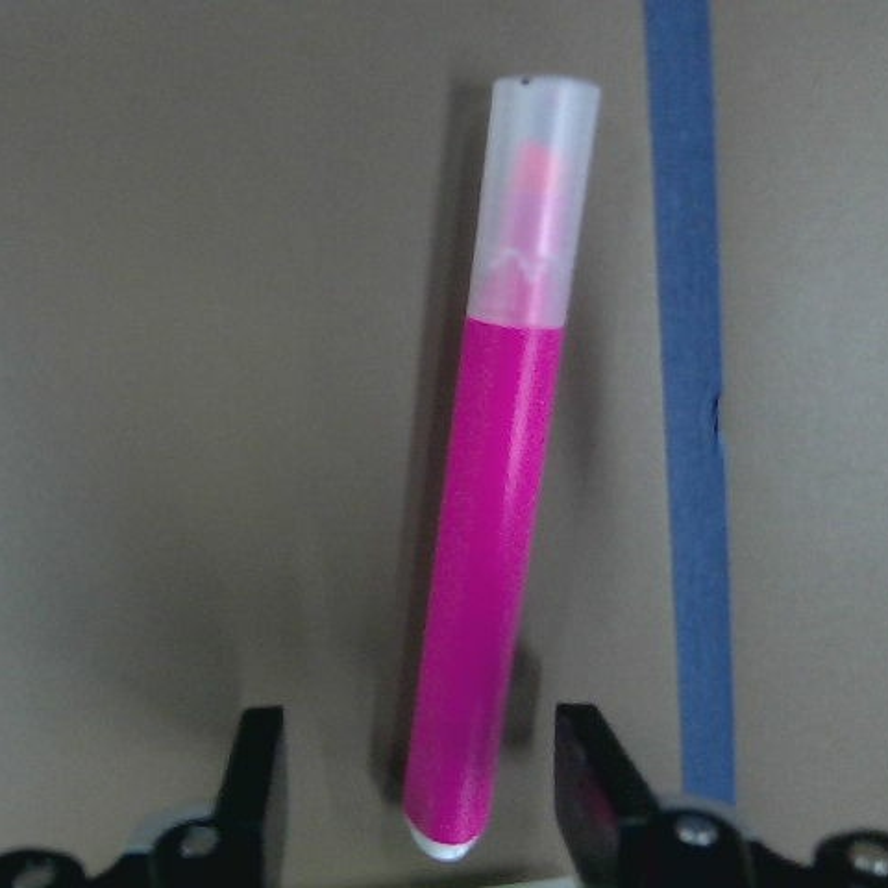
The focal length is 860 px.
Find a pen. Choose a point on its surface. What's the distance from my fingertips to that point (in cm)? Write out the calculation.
Where the fingertips would meet: pixel (420, 759), depth ≈ 16.0 cm
Pen: pixel (542, 115), depth ≈ 12.5 cm
Ahead = object depth - fingertip depth = 12.5 - 16.0 = -3.5 cm
Right of the fingertips ≈ 1.6 cm
Down from the fingertips ≈ -10.7 cm
Total distance = sqrt(ahead^2 + right^2 + down^2) = sqrt((-3.5)^2 + 1.6^2 + (-10.7)^2) = 11.4 cm
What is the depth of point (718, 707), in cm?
16.1
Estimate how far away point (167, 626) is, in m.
0.161
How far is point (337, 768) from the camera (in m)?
0.168
